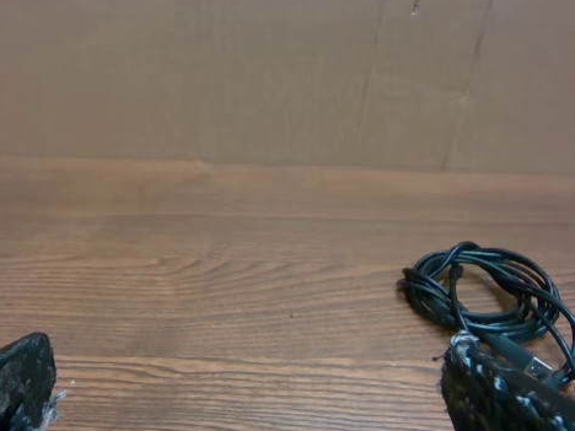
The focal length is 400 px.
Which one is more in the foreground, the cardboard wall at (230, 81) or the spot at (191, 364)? I'd say the spot at (191, 364).
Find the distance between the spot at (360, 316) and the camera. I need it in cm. It's about 34.9 centimetres away.
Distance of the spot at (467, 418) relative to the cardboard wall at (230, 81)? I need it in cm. I'd say 53.8 centimetres.
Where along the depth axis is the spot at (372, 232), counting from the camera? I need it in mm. 467 millimetres.
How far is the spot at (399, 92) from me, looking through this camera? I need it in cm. The depth is 58.9 centimetres.
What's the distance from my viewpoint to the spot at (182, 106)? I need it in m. The camera is 0.568 metres from the spot at (182, 106).
